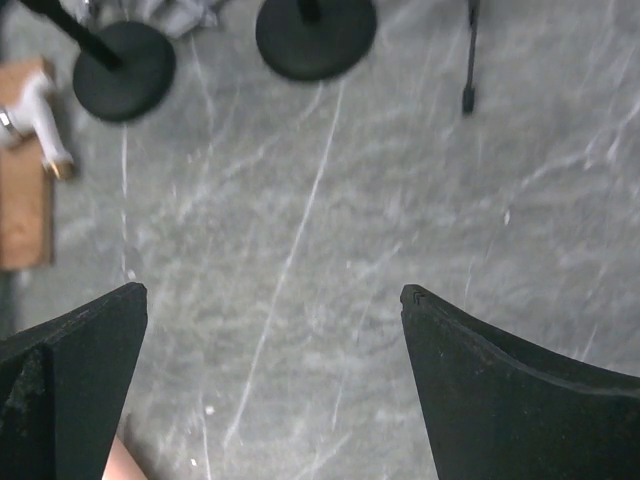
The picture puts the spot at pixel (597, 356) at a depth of 13 inches.
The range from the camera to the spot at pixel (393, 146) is 15 inches.
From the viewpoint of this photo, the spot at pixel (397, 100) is 15 inches away.
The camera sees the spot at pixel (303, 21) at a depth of 15 inches.
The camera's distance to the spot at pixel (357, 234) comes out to 14 inches.
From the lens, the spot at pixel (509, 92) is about 14 inches away.
